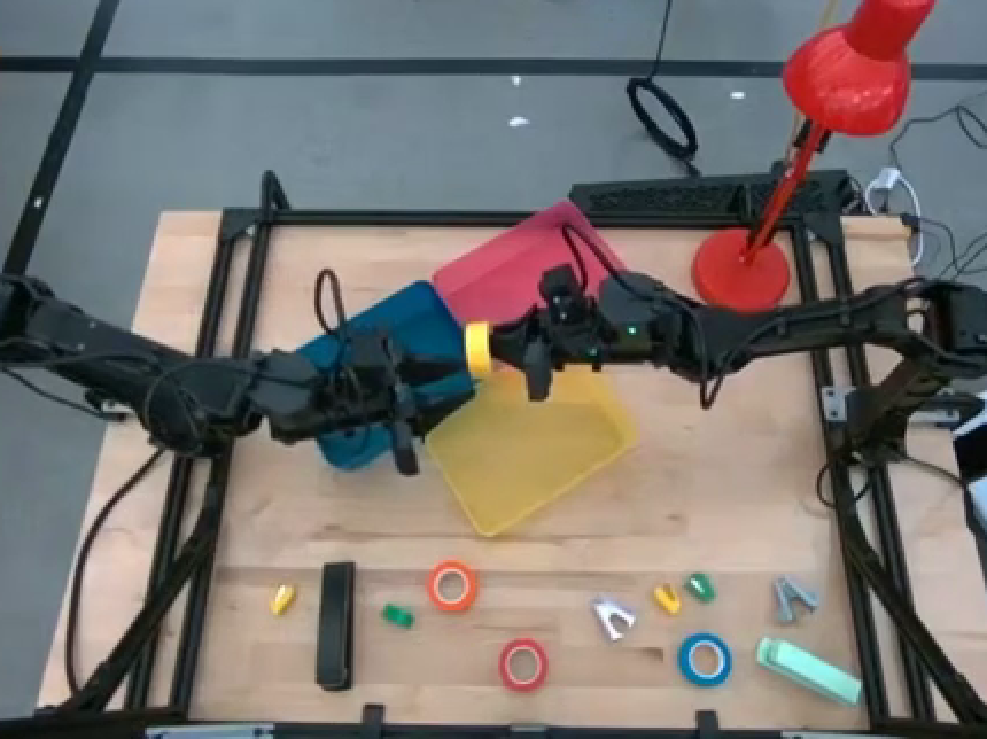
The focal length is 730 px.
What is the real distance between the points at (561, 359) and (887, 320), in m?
0.319
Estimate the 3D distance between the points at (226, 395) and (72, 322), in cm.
15.5
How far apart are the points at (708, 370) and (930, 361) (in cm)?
20.4
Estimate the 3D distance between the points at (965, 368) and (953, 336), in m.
0.031
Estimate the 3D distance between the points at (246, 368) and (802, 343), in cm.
52.8
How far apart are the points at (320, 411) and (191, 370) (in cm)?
13.4
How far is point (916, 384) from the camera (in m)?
0.770
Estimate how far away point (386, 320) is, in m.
0.809
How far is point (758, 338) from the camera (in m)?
0.735
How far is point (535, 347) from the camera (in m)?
0.736
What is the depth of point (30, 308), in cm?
73.1
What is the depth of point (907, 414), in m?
0.852
